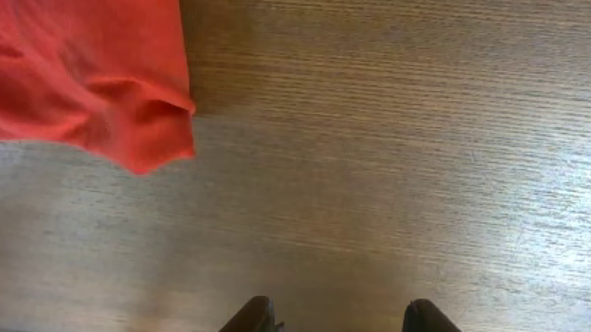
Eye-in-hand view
* **the red garment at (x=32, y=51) L/R of the jaws:** Left.
* **the red garment z distance from camera:** 0.228 m.
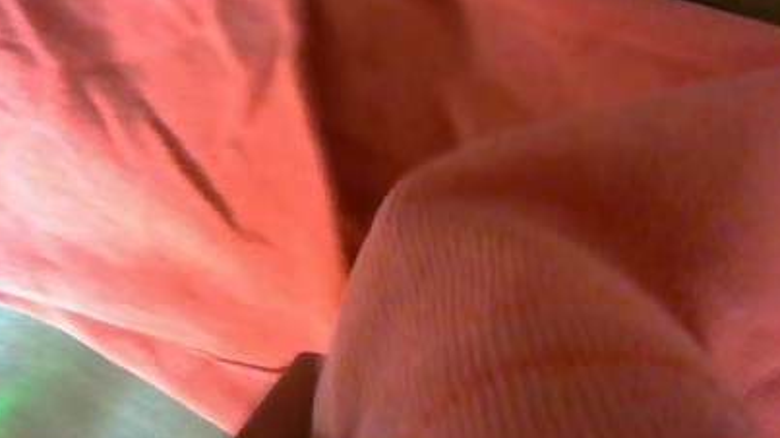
* **the cloth at (x=120, y=62) L/R of the jaws:** Left.
* **the cloth at (x=120, y=62) z distance from camera:** 0.125 m.
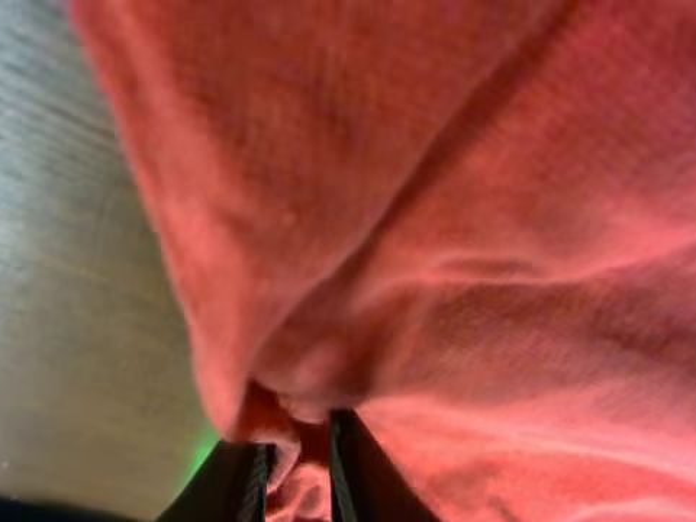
* **the red garment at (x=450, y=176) L/R of the jaws:** Right.
* **the red garment z distance from camera:** 0.055 m.
